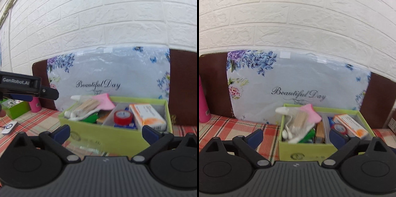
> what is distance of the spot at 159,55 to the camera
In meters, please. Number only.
0.269
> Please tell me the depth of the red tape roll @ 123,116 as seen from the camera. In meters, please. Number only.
0.263
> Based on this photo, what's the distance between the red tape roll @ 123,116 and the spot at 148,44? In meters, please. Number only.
0.229
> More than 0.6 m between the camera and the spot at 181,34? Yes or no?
no
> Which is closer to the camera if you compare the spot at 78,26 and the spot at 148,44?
spot at 148,44
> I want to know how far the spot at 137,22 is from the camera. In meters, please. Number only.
0.276
